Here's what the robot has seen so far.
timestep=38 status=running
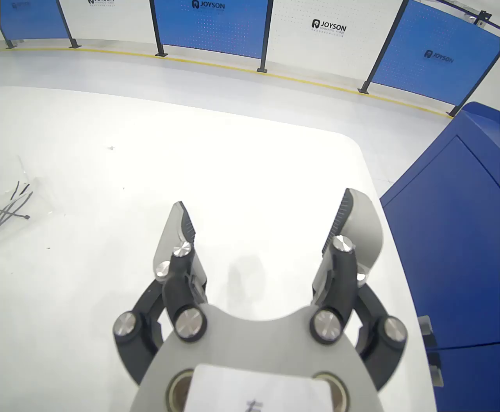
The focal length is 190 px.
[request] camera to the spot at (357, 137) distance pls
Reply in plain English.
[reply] The spot at (357, 137) sits about 1.83 metres away.
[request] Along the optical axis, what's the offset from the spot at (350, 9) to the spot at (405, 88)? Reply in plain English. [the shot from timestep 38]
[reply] Roughly 0.47 metres.
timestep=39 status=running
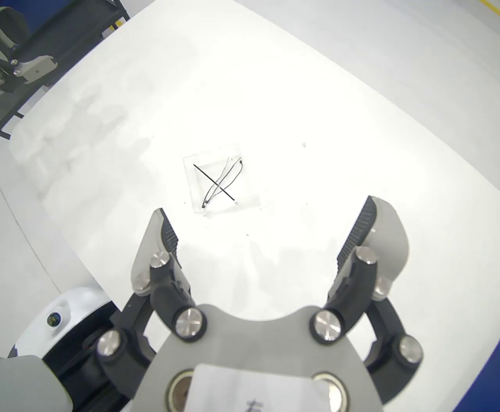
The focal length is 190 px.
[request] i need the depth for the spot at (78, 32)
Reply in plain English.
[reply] 0.77 metres or so.
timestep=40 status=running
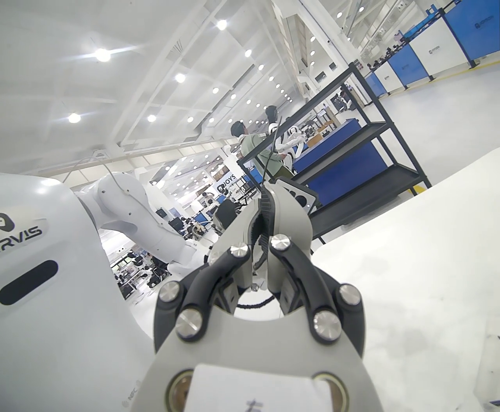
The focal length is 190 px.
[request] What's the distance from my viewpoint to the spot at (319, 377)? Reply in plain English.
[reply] It's about 0.05 metres away.
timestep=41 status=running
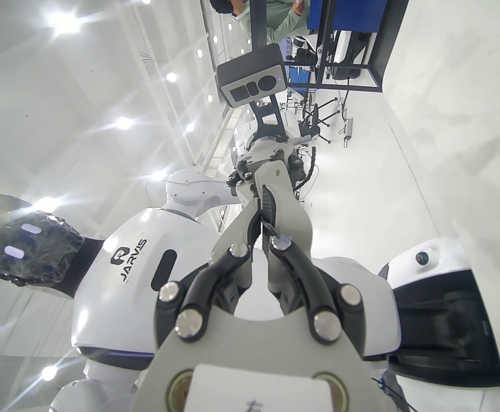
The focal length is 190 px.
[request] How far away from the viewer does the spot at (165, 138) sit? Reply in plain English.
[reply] I'd say 4.38 metres.
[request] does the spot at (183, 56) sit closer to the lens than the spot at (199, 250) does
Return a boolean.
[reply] False
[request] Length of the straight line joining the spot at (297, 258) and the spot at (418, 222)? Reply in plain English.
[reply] Around 1.34 metres, point to point.
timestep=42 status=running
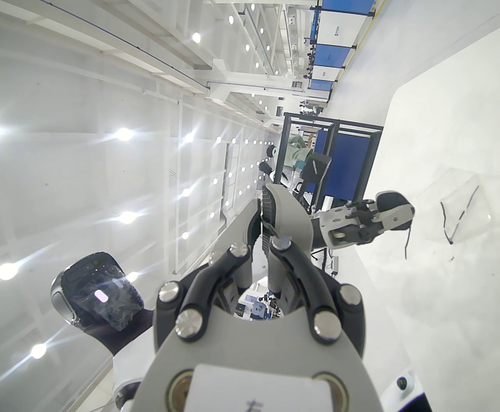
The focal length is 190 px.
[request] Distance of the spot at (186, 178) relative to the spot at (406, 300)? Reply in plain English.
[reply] It comes to 4.87 metres.
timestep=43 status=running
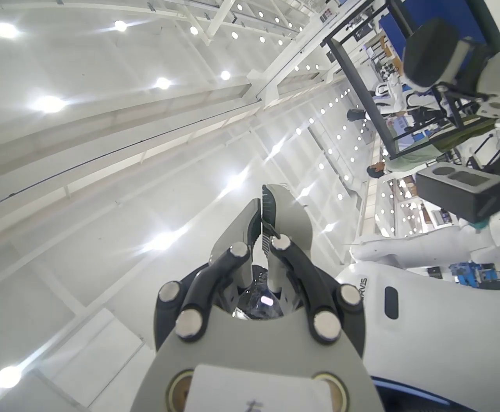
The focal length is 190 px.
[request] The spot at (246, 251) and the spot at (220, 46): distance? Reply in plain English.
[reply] Roughly 6.10 metres.
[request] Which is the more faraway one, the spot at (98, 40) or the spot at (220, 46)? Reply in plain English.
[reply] The spot at (220, 46).
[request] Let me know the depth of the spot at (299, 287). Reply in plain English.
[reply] Approximately 0.07 metres.
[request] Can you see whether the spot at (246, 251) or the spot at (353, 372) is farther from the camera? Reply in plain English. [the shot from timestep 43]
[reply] The spot at (246, 251), by depth.
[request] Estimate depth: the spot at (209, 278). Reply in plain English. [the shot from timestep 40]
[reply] I'd say 0.07 metres.
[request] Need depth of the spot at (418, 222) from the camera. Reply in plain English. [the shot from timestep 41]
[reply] That's 1.05 metres.
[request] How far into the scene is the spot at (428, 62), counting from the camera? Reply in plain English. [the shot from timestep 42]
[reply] Around 1.62 metres.
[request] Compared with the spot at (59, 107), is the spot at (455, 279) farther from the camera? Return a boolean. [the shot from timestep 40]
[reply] False
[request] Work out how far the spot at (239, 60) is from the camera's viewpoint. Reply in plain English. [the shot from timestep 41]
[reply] It's 0.17 metres away.
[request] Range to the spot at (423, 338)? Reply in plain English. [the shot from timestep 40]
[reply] Approximately 0.24 metres.
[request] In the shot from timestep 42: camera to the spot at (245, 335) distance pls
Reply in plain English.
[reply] Close to 0.06 metres.
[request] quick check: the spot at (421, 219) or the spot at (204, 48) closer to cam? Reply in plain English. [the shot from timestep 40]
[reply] I'd say the spot at (421, 219).
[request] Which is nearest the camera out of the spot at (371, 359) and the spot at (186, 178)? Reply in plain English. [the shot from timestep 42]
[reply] The spot at (371, 359) sits closer.
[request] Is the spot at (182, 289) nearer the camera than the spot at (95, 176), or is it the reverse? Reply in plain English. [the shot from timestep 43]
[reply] The spot at (182, 289), by the look of it.
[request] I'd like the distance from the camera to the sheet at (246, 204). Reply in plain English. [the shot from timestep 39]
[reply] 0.31 metres.
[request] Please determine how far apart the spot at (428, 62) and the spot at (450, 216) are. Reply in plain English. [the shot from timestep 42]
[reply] About 2.24 metres apart.
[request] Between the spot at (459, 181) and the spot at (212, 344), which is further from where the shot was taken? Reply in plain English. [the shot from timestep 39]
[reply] The spot at (459, 181) lies farther out.
